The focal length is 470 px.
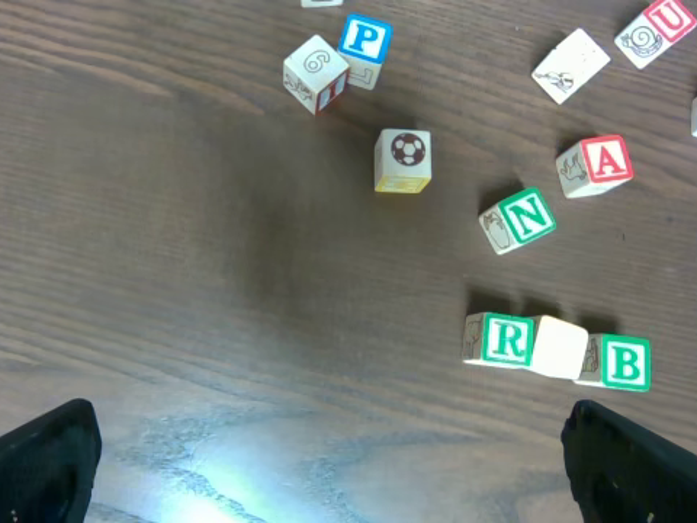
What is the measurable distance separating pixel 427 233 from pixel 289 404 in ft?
0.453

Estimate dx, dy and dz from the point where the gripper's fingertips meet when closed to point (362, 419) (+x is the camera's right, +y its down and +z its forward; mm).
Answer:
(13, 60, 188)

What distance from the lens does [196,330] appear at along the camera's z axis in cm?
28.0

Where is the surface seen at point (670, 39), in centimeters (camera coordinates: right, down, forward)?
(21.8, -15.0, 32.7)

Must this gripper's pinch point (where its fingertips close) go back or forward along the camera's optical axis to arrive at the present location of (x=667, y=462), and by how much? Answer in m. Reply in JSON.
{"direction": "back", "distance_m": 0.025}

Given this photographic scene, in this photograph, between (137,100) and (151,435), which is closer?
(151,435)

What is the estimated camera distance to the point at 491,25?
1.135ft

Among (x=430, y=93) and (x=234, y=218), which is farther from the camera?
(x=430, y=93)

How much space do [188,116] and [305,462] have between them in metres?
0.229

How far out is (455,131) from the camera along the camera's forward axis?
0.326 m

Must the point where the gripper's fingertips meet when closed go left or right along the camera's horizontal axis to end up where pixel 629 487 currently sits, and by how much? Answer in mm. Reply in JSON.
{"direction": "right", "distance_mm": 49}

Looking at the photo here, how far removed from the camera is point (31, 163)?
0.285 metres

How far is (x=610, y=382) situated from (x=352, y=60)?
0.807 ft

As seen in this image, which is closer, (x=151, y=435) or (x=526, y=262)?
(x=151, y=435)

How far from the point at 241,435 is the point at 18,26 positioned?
303 mm

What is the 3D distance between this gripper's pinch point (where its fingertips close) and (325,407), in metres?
0.194

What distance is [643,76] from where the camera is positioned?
354 millimetres

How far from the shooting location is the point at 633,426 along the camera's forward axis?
85 mm

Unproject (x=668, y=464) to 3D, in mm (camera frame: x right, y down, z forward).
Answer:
(46, 29, 70)

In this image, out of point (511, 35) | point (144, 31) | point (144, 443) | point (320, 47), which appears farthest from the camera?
point (511, 35)

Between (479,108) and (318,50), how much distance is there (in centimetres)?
12.0

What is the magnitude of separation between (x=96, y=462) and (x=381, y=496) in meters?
0.216

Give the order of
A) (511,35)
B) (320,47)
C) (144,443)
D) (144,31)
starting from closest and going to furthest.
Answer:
1. (144,443)
2. (320,47)
3. (144,31)
4. (511,35)

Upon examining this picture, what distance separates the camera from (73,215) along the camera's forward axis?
0.282 meters

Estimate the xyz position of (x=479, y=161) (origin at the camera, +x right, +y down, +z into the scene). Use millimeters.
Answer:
(89, -67, 324)

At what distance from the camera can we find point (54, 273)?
275 mm

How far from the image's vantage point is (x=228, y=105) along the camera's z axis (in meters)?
0.309
